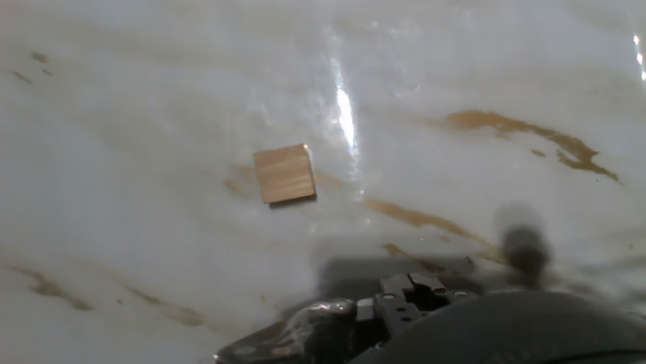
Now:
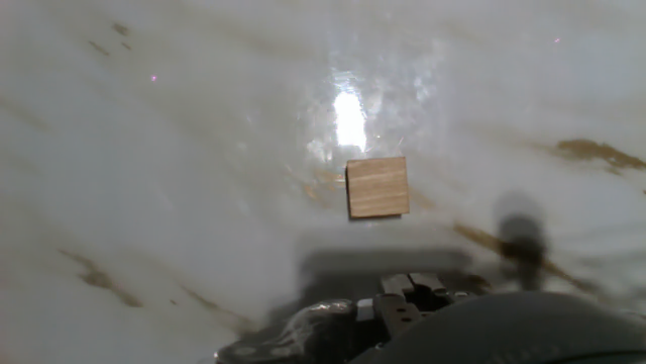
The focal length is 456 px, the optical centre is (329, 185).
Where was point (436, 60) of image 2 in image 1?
[330, 53]
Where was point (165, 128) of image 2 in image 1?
[91, 144]
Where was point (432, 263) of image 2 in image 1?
[348, 237]
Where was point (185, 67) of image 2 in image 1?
[102, 86]
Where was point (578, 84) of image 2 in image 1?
[459, 60]
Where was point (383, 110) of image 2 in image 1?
[287, 104]
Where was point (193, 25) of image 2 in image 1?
[105, 47]
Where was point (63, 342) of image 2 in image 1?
[23, 349]
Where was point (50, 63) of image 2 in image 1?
out of view
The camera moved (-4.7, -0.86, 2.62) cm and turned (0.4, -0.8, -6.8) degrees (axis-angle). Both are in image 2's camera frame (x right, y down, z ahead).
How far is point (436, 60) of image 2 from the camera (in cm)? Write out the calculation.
Same point in image 1: (330, 53)
Lens distortion: small
Without the rotation = (330, 53) rotated by (-0.4, 0.8, 6.8) degrees = (352, 58)
Disparity in x = 352 - 436 = -84 px
Pixels from centre = 352 - 329 = 23 px
Depth = (focal length * move right - pixels from centre * move ahead) / disparity = (456 * (-4.7) - 23 * 2.62) / (-84) = (-2143.2 - 60.26) / (-84) = -2203.46 / (-84) = 26.2 cm
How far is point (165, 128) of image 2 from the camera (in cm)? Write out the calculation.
Same point in image 1: (91, 144)
Lens distortion: small
Without the rotation = (91, 144) rotated by (-0.4, 0.8, 6.8) degrees = (105, 120)
Disparity in x = 105 - 165 = -60 px
Pixels from centre = 105 - 329 = -224 px
Depth = (focal length * move right - pixels from centre * move ahead) / disparity = (456 * (-4.7) - (-224) * 2.62) / (-60) = (-2143.2 - (-586.88)) / (-60) = -1556.32 / (-60) = 25.9 cm
